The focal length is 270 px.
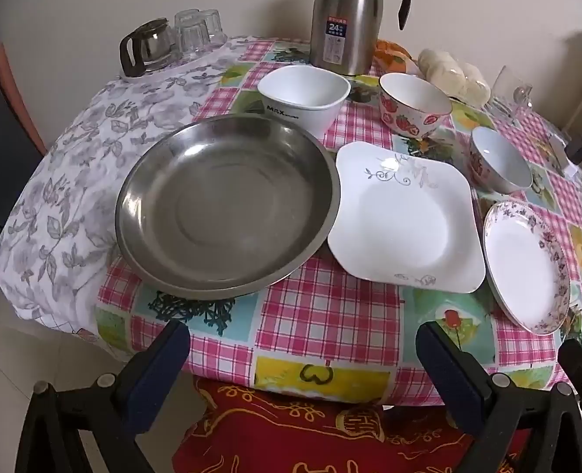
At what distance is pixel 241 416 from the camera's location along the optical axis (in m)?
0.165

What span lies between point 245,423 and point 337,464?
74 mm

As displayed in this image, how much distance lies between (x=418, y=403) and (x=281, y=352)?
142mm

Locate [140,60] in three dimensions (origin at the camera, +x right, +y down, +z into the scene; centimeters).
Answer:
(-32.9, -38.4, 42.0)

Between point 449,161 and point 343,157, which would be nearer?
point 343,157

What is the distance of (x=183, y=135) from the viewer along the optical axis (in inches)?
11.63

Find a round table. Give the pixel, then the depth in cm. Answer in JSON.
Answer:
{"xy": [324, 318], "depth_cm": 21.9}

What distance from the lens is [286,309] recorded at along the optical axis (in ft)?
0.730

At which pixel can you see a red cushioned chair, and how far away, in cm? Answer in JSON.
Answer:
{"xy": [324, 448], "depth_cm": 15.0}

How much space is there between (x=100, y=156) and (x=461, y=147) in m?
0.567

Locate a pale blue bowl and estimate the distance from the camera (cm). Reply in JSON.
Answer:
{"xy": [498, 160], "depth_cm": 30.8}

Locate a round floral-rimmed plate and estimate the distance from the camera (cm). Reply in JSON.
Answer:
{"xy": [525, 265], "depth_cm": 24.4}

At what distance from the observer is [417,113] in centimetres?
29.0

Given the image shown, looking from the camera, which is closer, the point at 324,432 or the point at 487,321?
the point at 324,432

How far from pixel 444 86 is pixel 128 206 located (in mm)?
558

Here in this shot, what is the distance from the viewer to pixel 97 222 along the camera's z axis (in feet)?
0.884

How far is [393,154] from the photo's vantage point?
0.956 ft

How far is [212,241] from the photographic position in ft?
0.851

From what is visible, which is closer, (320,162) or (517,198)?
(320,162)

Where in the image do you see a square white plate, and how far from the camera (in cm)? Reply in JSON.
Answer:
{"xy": [407, 226], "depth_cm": 26.5}

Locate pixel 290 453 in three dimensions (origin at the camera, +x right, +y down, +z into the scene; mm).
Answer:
(-2, 146, 137)

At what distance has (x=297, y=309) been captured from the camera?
0.223m

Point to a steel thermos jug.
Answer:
[346, 12]
